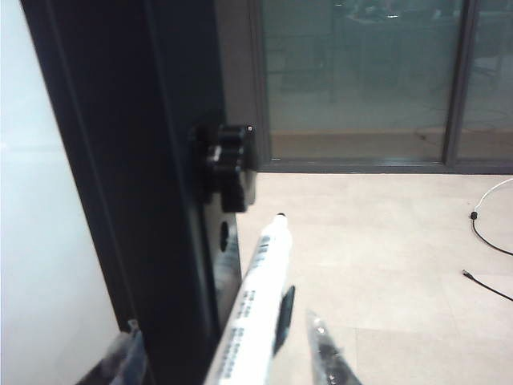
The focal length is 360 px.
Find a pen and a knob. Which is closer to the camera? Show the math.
Pen: at (254, 310), depth: about 11.6 cm
Knob: at (227, 164), depth: about 9.0 cm
Compare the depths: 9.0 < 11.6
Closer to the camera: knob
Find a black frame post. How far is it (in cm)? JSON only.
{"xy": [136, 184], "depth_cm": 8.4}
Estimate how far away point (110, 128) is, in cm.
7.8
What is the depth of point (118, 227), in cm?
9.1
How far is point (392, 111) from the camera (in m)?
1.92
